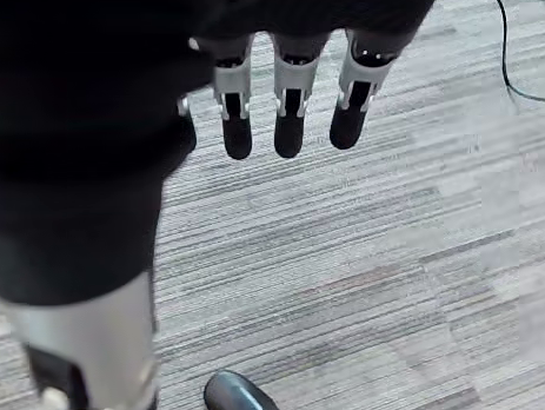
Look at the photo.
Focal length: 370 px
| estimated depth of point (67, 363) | 5.6in |
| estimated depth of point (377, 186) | 26.4in |
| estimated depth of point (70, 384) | 5.8in |
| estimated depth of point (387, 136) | 27.9in |
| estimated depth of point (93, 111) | 3.0in |
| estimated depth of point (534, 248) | 25.7in |
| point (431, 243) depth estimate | 25.2in |
